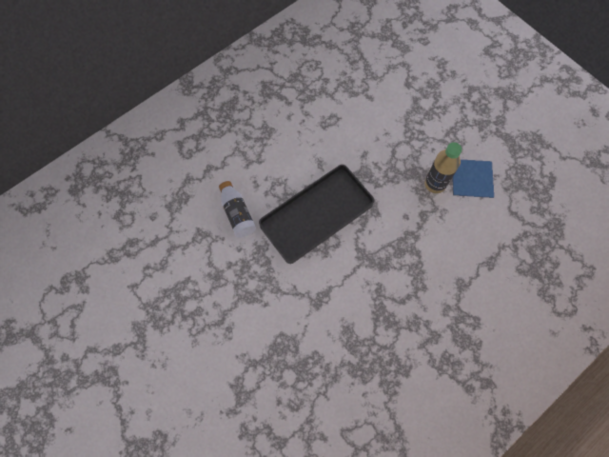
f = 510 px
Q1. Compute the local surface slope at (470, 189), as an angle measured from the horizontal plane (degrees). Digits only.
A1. 1

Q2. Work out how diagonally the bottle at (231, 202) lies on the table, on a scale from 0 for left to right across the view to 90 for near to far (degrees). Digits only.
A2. 65

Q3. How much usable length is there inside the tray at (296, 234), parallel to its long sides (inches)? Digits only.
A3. 9.2

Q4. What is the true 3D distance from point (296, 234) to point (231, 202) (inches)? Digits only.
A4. 6.2

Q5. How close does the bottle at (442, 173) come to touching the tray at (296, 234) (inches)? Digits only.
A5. 5.0

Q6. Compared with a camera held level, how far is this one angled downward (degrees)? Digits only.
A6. 69

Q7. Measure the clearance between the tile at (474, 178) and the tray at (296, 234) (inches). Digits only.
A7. 7.2

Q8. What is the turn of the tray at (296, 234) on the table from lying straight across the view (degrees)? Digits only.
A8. 37

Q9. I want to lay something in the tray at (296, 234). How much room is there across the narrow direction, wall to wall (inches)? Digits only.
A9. 4.4

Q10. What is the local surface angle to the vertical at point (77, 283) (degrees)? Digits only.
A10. 90

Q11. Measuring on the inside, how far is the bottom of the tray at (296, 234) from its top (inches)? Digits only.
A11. 0.7

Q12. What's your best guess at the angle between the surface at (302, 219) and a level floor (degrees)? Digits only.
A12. 0

